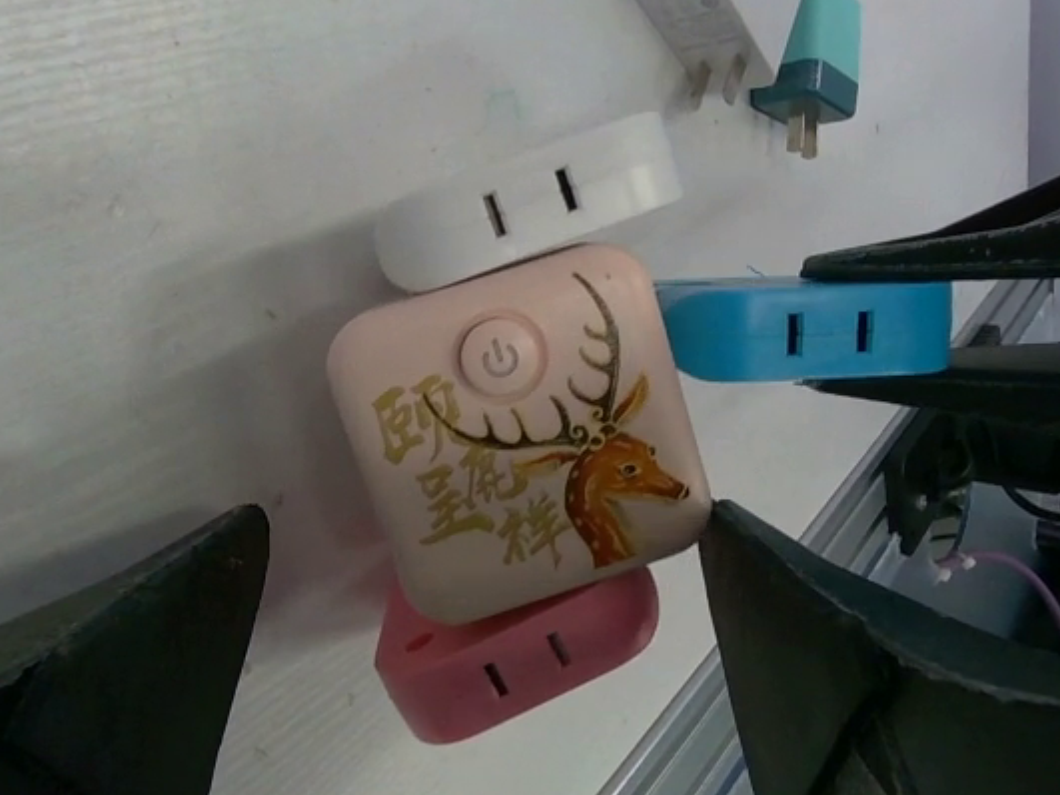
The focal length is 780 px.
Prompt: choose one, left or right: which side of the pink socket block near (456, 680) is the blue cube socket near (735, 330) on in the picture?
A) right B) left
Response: A) right

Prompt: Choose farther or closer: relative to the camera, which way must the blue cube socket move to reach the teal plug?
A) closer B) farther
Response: B) farther

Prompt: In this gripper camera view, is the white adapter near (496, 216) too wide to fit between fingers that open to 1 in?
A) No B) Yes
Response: A) No

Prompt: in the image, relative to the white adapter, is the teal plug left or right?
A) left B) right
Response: B) right

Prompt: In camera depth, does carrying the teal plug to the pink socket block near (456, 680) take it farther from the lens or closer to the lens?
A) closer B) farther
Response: A) closer

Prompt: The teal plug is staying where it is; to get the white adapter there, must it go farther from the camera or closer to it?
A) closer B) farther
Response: B) farther

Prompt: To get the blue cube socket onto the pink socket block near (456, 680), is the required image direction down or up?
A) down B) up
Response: A) down

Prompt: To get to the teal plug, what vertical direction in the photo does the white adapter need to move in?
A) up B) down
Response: A) up

